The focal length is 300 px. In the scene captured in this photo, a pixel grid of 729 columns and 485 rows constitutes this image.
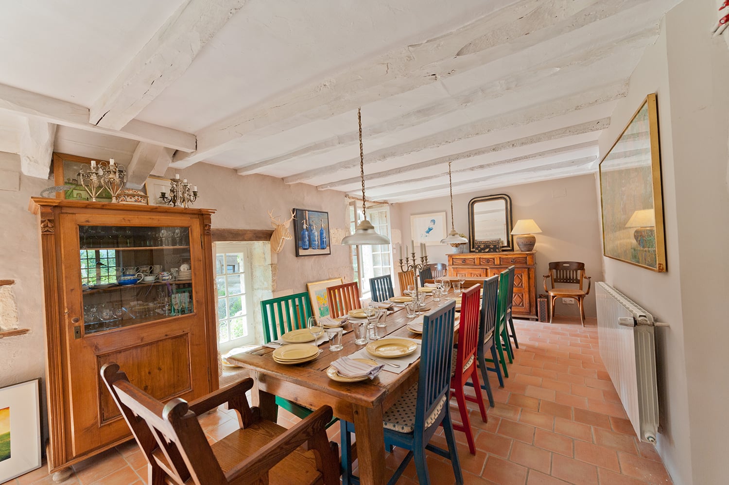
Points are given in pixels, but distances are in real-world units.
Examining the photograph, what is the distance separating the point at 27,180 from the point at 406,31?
9.11ft

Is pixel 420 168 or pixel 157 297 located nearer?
pixel 157 297

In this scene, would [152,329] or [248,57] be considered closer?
[248,57]

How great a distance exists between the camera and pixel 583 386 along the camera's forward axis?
2.67 m

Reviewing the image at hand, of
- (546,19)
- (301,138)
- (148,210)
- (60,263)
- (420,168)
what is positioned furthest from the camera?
(420,168)

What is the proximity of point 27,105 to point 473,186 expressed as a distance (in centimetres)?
499

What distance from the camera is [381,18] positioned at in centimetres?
132

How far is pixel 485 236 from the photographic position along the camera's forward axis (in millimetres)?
5496

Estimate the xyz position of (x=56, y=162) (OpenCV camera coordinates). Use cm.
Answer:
(-231, -60, 229)

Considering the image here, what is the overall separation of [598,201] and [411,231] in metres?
3.13

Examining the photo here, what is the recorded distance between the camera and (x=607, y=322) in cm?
246

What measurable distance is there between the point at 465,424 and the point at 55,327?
261 cm

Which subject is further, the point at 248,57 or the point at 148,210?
the point at 148,210

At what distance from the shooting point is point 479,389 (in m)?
2.17

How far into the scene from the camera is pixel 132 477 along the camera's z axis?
74.8 inches

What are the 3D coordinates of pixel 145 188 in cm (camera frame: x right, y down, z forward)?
(-199, -49, 276)

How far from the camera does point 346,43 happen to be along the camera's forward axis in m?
1.48

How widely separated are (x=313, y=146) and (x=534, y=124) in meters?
1.96

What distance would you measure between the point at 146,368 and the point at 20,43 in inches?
78.4

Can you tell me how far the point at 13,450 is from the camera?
1962 millimetres

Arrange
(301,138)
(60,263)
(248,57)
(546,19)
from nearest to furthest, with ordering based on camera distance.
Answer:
(546,19)
(248,57)
(60,263)
(301,138)

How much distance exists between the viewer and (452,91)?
200cm

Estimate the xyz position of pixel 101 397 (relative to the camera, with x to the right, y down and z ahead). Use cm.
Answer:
(-175, 103, 202)
